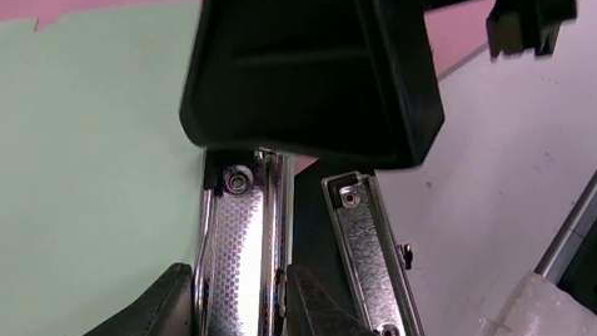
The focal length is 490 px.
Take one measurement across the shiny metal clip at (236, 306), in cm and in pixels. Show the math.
Real span ~ 1.9 cm
Edges: (195, 305), (282, 308)
Span in the image = sqrt((282 - 195)**2 + (308 - 305)**2) = 87 px
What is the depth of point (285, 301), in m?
0.109
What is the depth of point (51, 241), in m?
0.168
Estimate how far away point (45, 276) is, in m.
0.166
